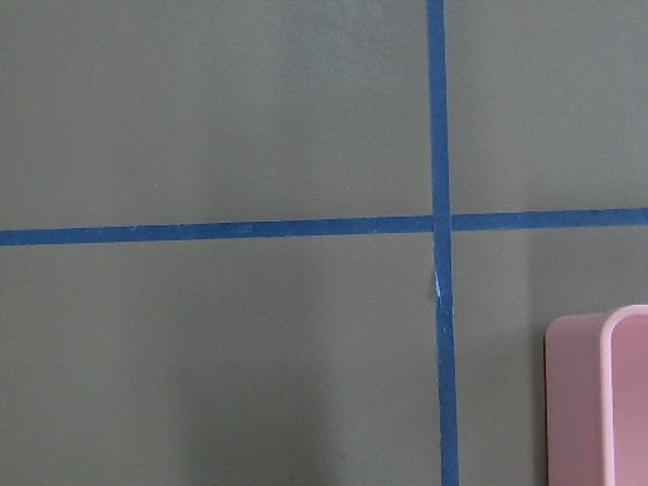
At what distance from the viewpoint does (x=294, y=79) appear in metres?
0.368

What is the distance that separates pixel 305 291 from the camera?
358 millimetres

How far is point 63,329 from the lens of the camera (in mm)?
364

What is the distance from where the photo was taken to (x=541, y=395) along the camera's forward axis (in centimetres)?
34.6

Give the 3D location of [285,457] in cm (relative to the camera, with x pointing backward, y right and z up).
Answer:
(-35.1, -2.3, -13.1)

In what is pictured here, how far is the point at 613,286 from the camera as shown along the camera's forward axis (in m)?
0.349

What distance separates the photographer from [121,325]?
36.2cm

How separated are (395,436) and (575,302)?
0.435 ft

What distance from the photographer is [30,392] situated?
1.187ft

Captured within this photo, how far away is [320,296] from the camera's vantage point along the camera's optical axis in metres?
0.357

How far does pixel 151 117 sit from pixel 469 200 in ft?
0.674

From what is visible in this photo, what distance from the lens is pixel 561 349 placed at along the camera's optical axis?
30.8 centimetres

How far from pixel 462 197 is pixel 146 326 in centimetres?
21.1

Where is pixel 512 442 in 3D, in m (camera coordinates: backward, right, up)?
(-0.345, 0.111, -0.118)

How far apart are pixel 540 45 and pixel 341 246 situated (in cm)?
17.0

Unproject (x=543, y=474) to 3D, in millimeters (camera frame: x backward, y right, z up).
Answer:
(-343, 129, -136)

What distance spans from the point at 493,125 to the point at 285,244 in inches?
5.72

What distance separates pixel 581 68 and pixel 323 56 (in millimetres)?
155

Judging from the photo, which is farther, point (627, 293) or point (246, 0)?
point (246, 0)
